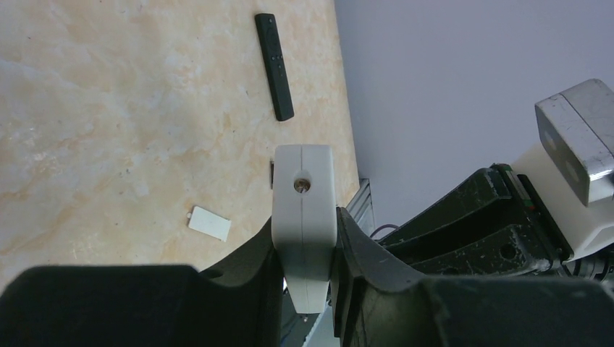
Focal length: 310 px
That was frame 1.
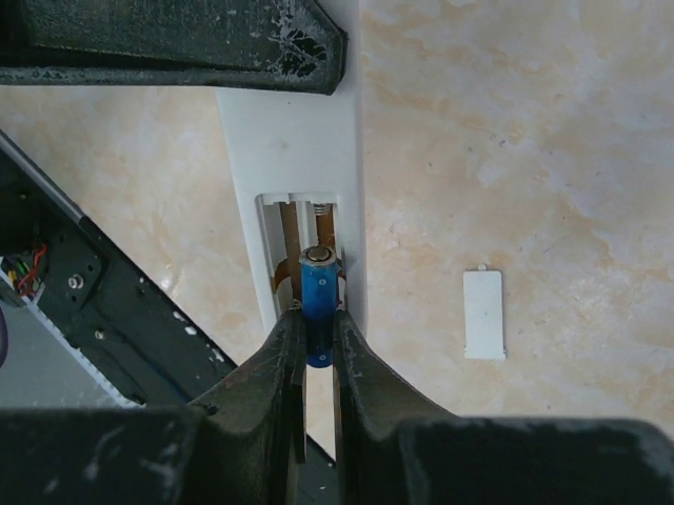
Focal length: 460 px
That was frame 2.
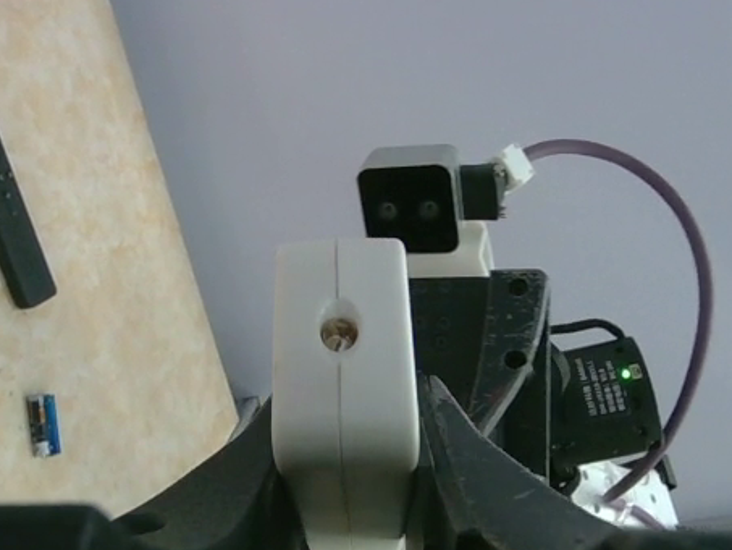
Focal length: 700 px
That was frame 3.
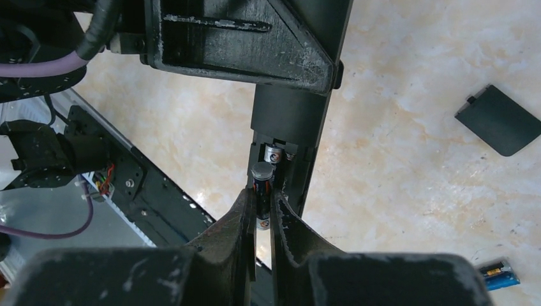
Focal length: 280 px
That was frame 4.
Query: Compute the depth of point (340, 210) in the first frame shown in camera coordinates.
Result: 144 mm
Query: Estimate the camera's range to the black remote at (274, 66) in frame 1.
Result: 450 mm
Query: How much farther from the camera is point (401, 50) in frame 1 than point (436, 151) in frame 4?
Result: 440 mm
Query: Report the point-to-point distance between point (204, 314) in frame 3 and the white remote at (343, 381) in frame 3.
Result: 740 mm
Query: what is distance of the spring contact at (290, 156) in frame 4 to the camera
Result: 150 mm
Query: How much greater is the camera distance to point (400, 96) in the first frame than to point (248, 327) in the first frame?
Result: 692 mm
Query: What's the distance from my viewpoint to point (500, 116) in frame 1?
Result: 673 mm
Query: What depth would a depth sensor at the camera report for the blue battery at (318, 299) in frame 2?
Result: 132 mm
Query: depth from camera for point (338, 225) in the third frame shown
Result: 833 mm
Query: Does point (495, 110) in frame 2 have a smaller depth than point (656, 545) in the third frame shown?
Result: no
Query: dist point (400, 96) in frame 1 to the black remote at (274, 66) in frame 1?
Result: 399 mm
